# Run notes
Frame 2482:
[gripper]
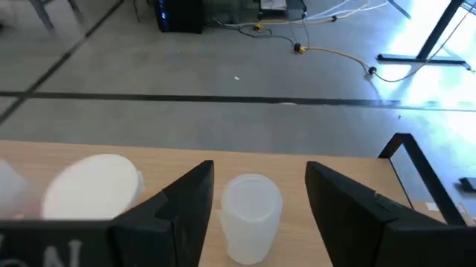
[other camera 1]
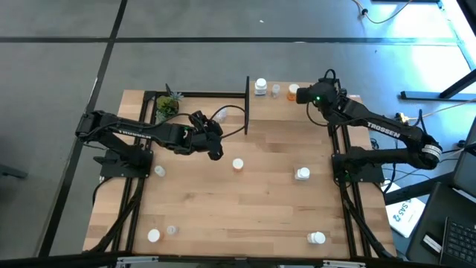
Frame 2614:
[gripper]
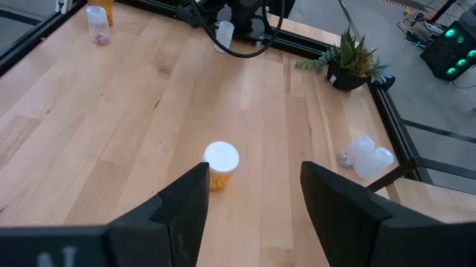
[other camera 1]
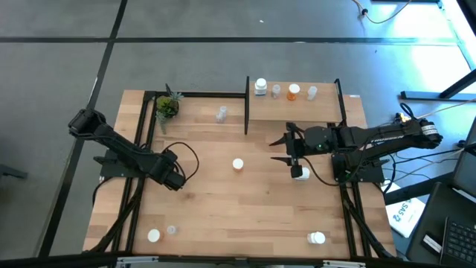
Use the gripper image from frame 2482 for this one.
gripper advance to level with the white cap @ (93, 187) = 0.6 centimeters
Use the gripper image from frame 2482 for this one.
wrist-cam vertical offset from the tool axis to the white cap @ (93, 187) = down: 1.3 centimeters
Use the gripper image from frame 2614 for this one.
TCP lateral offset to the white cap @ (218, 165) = left: 3.3 centimeters
